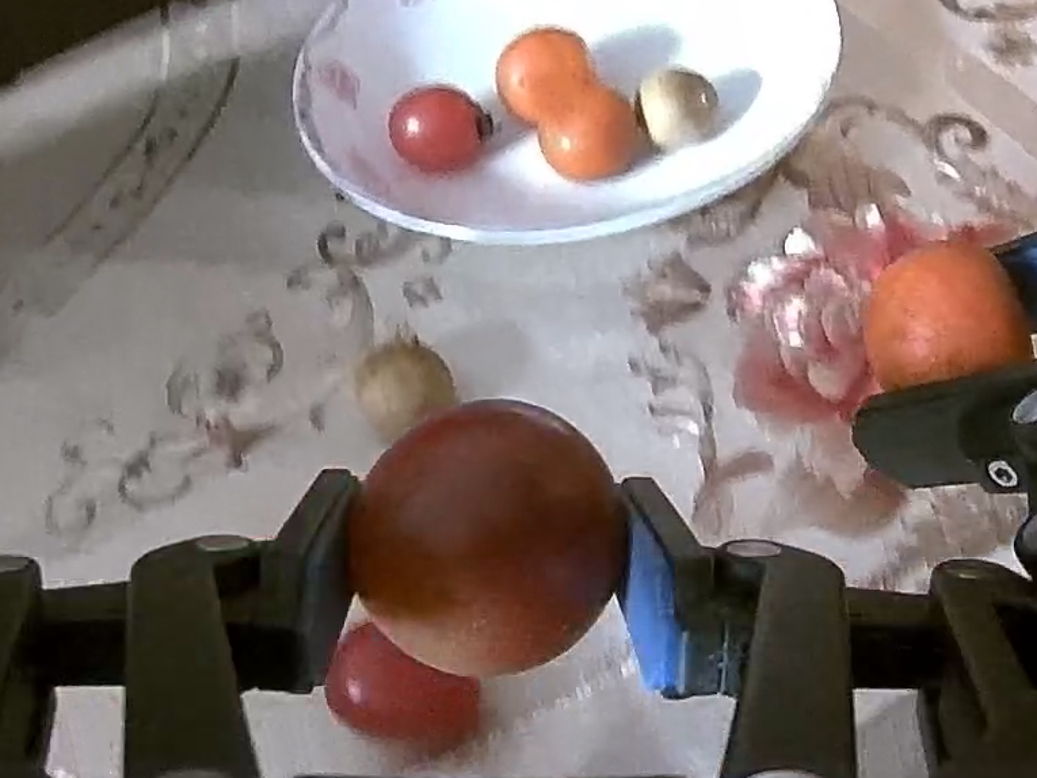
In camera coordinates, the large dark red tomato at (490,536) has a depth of 12.7 centimeters.
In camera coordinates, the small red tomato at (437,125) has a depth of 31.8 centimeters.
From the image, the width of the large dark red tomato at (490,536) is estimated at 3.9 centimeters.
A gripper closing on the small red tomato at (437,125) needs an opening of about 3.1 centimeters.
